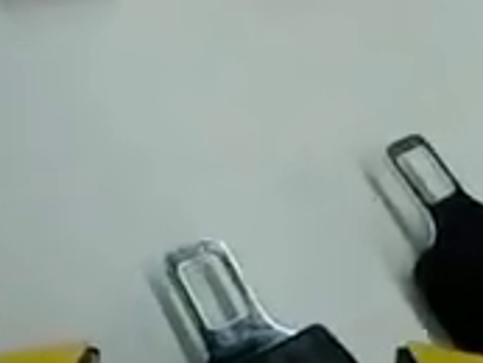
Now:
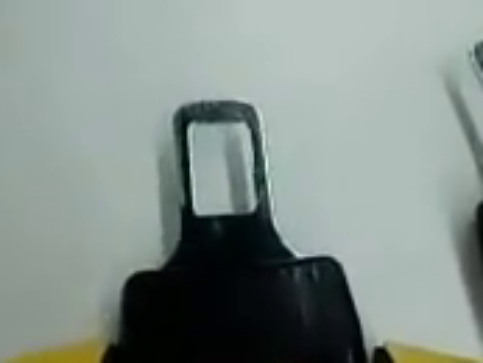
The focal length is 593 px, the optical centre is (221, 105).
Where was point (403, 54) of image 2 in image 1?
[331, 161]
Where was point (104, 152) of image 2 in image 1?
[128, 284]
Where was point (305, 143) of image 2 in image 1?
[277, 246]
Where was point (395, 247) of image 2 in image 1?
[360, 307]
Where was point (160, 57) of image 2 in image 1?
[149, 199]
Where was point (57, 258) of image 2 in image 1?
out of view
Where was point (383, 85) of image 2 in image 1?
[322, 188]
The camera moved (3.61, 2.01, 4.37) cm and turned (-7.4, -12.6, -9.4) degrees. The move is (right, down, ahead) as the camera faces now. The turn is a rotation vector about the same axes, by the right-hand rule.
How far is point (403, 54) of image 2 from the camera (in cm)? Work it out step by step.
In image 1: (331, 161)
Lens distortion: too large to triangulate
Estimated depth ≈ 18.0 cm
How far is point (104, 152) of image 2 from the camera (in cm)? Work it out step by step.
In image 1: (128, 284)
Lens distortion: too large to triangulate
Estimated depth ≈ 15.8 cm
